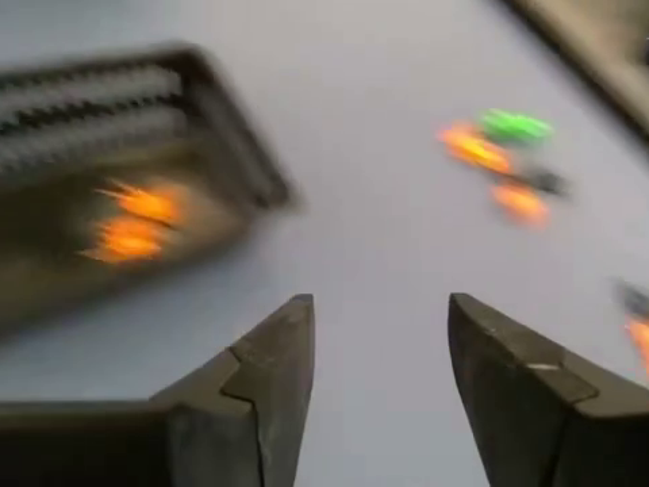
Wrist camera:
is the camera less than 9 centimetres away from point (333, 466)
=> No.
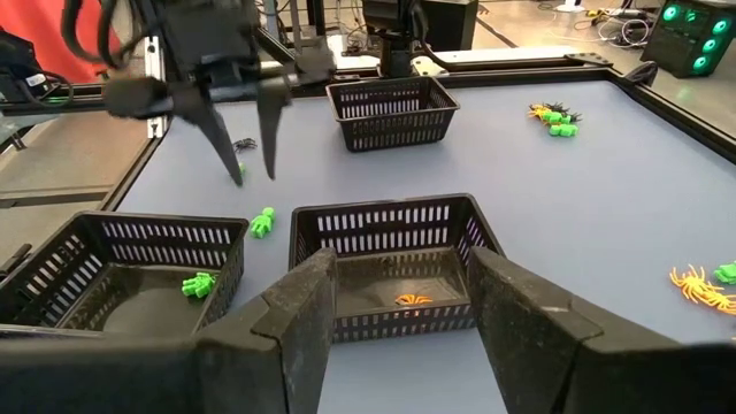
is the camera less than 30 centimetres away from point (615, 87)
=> No.
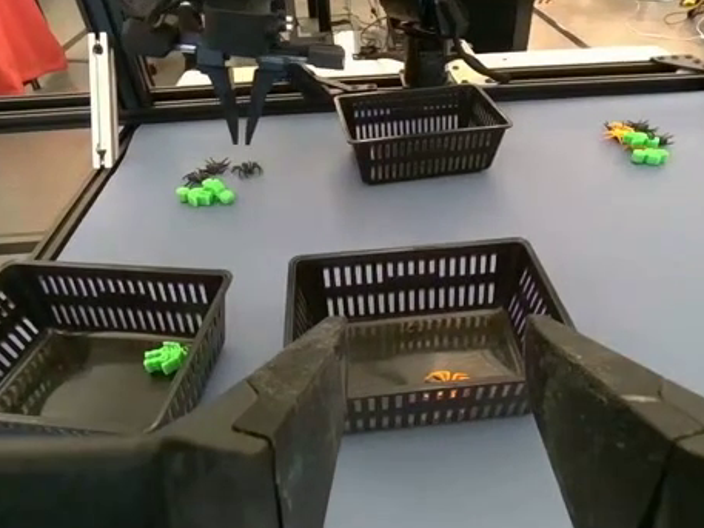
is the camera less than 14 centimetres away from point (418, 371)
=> No.
